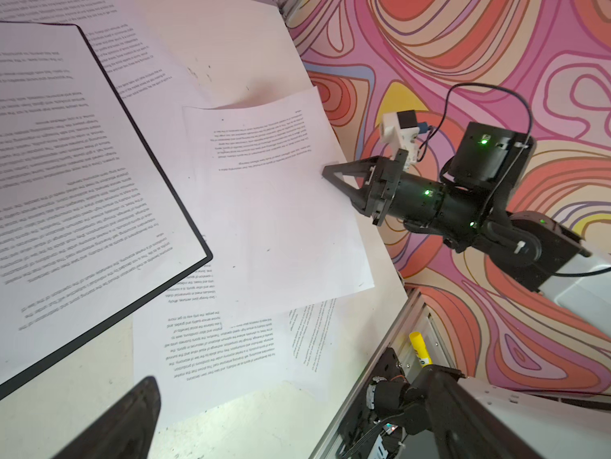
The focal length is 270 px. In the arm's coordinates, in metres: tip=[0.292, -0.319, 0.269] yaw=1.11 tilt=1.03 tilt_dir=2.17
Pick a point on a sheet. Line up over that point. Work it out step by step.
Sheet: at (45, 226)
Where the gripper would land: (131, 369)
Gap right in the image ≈ -0.097 m
Gap up in the image ≈ 0.121 m
Image right, in the arm's axes = (cos(yaw), sin(yaw)) = (cos(1.11), sin(1.11)) = (0.445, 0.896)
Image up, in the arm's axes = (-sin(yaw), cos(yaw)) = (-0.896, 0.445)
Move = gap right × image right + gap up × image up = -0.097 × (0.445, 0.896) + 0.121 × (-0.896, 0.445) = (-0.152, -0.033) m
New position = tip + move = (0.292, -0.319) + (-0.152, -0.033) = (0.140, -0.352) m
Distance to move = √((-0.152)² + (-0.033)²) = 0.156 m
Lined up already (within 0.02 m)? 0.156 ≥ 0.02, so no
